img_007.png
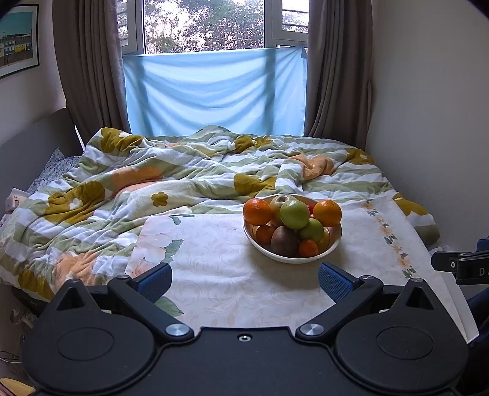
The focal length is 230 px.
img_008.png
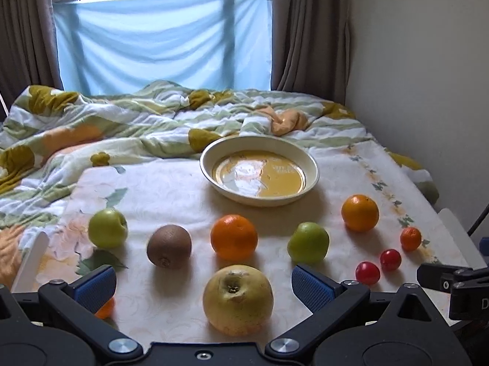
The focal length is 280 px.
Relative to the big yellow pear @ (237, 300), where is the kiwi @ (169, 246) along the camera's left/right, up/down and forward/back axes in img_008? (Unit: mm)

left 69; up 37; forward 77

